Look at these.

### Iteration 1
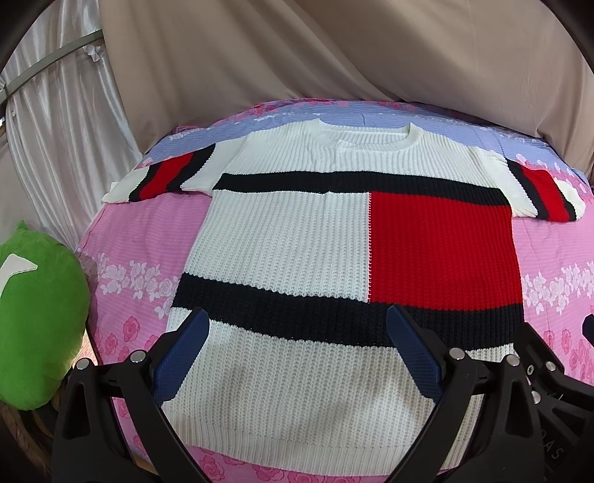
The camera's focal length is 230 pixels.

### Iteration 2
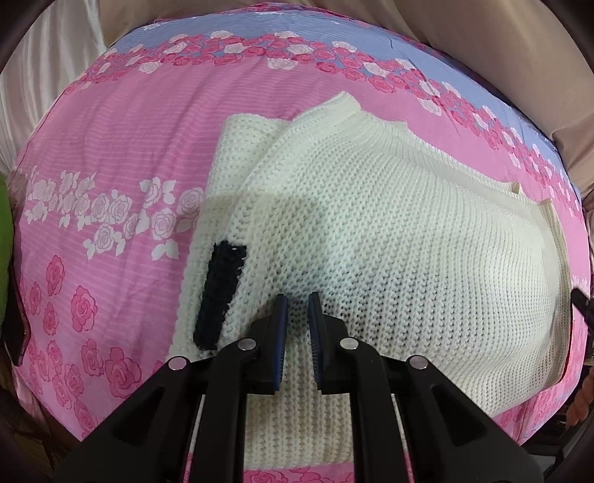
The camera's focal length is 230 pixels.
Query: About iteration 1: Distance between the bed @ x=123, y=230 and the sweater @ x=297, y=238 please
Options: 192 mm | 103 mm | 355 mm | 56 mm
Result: 355 mm
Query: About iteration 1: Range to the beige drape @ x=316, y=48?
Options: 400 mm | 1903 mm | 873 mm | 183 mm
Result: 400 mm
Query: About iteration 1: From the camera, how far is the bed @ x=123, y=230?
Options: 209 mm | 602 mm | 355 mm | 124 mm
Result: 355 mm
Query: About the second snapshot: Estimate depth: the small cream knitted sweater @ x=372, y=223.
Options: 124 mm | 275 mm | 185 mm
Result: 124 mm
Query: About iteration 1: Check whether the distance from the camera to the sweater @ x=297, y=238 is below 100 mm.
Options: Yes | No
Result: No
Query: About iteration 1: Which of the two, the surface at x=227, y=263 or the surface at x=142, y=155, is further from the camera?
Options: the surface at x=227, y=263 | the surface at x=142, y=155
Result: the surface at x=142, y=155
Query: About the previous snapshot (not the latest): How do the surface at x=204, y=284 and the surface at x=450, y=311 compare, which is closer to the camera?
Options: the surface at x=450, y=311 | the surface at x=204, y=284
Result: the surface at x=450, y=311
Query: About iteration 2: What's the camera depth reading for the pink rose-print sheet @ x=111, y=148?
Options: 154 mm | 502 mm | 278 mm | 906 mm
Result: 154 mm
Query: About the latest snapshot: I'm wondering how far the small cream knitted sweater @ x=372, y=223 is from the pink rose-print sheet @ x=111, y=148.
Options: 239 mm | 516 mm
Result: 239 mm
